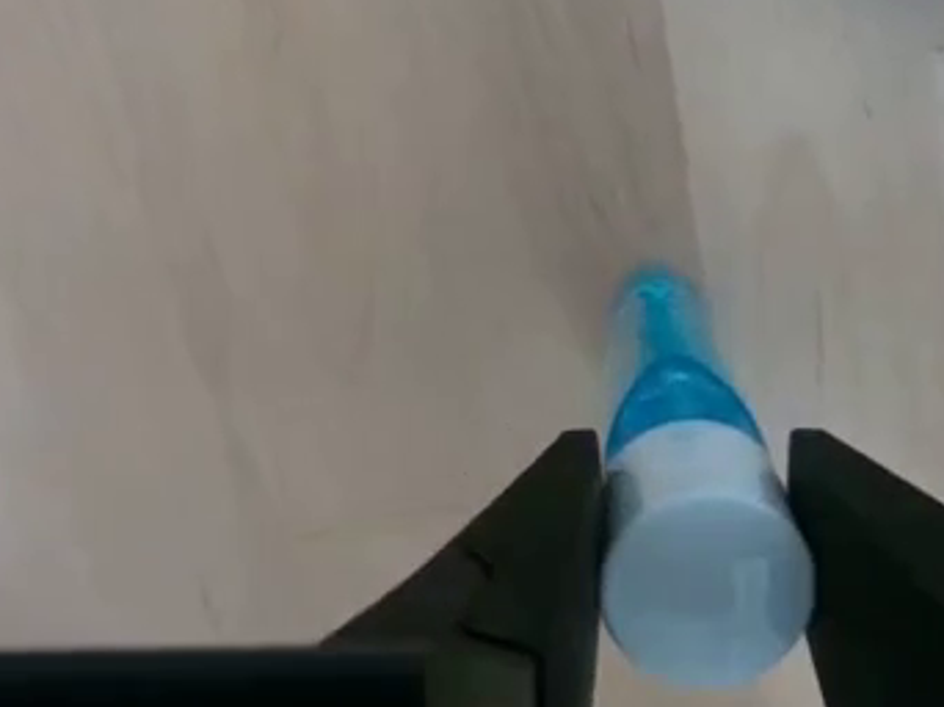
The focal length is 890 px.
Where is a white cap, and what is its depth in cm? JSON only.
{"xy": [708, 586], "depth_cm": 8.6}
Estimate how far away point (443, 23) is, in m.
0.169
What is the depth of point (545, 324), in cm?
18.4
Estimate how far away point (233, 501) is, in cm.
19.5
